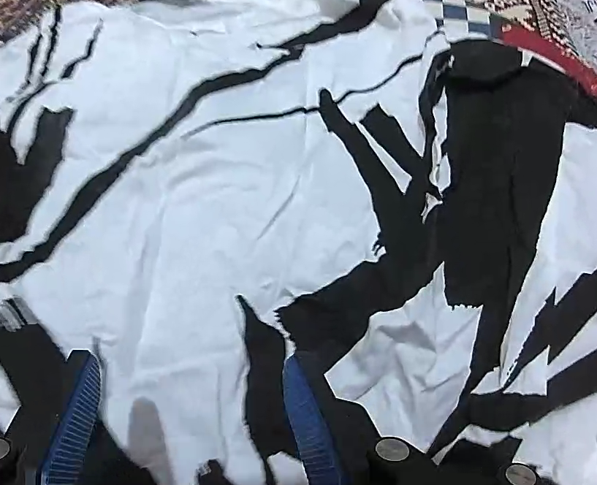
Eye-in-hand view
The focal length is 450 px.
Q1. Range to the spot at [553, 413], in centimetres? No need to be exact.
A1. Approximately 13 cm

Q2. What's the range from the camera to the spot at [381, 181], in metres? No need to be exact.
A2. Approximately 0.17 m

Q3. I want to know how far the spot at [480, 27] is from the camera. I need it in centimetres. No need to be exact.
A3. Approximately 23 cm

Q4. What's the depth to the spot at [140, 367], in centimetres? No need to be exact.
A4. Approximately 15 cm

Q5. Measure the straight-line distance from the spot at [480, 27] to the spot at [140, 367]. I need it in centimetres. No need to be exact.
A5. Approximately 25 cm

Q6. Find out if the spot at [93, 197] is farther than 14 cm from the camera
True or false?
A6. True

